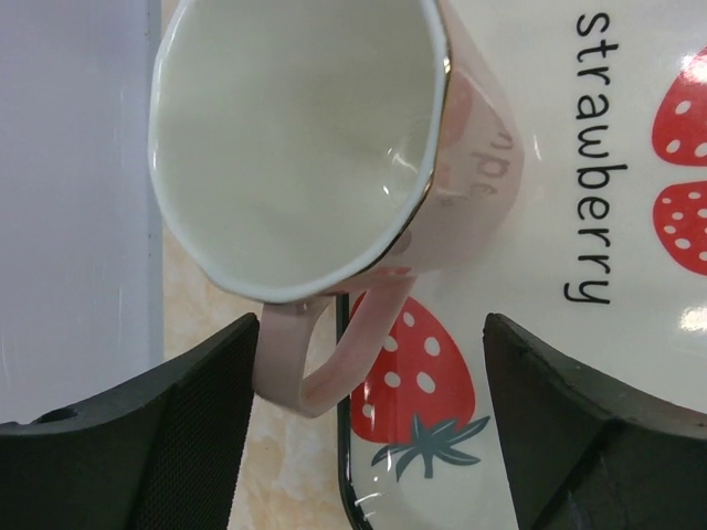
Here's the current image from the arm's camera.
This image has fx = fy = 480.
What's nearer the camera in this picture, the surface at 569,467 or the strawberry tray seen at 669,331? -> surface at 569,467
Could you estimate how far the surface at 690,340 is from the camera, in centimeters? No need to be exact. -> 16
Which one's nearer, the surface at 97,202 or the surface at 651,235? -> surface at 651,235
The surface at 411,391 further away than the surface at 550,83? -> Yes
